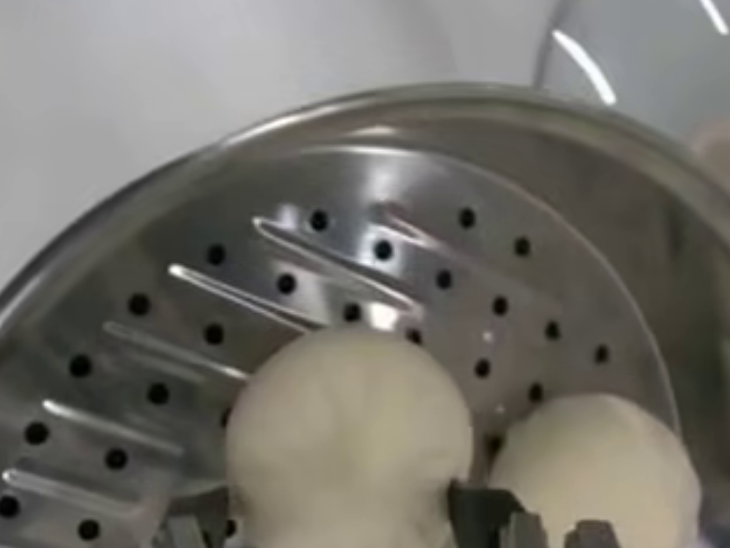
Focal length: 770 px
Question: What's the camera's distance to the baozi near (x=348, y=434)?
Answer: roughly 0.231 meters

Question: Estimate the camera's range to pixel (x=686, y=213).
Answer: roughly 0.260 meters

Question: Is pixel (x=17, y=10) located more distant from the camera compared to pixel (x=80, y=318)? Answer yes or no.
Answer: yes

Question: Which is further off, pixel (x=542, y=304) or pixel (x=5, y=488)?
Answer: pixel (x=542, y=304)

